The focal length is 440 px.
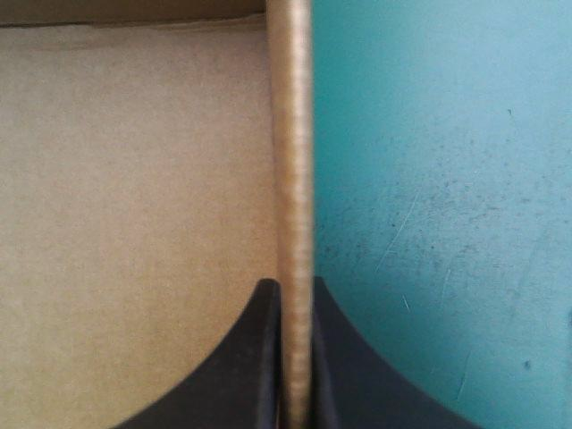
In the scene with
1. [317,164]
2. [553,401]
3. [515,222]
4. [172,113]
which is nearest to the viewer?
[172,113]

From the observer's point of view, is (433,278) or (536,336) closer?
(536,336)

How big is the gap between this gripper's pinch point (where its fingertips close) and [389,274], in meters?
0.206

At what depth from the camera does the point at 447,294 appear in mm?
293

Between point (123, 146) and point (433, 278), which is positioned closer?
point (123, 146)

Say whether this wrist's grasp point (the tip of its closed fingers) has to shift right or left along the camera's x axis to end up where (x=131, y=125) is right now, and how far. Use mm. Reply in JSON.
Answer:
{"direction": "left", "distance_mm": 63}

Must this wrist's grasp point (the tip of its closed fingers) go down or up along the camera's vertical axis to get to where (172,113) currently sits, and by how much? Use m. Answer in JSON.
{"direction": "up", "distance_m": 0.064}

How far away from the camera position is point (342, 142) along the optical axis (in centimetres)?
37.2

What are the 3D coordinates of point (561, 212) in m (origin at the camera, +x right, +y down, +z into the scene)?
(0.177, 0.012, 0.286)

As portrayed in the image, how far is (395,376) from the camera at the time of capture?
7.5 cm

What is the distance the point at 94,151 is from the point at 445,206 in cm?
23.7

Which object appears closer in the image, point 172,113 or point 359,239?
point 172,113

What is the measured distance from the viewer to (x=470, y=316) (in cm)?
28.2

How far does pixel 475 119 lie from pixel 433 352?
0.172 m

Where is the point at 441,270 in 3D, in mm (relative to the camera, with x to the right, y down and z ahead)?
(106, 52, 300)

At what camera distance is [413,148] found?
0.344m

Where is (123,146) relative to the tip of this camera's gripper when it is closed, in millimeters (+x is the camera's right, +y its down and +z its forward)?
(-67, -52, 58)

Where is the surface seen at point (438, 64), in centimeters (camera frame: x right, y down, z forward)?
(12.6, -10.6, 36.5)

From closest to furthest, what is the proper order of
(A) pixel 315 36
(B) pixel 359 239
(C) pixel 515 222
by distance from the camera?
(C) pixel 515 222, (B) pixel 359 239, (A) pixel 315 36

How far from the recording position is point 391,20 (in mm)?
402

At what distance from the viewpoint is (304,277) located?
0.314 ft

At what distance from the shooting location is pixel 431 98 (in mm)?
355

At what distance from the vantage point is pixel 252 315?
0.096m

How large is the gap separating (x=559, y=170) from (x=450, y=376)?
0.502ft

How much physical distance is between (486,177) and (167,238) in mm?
234

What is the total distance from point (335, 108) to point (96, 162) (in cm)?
24.8

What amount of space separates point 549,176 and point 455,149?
0.063 meters
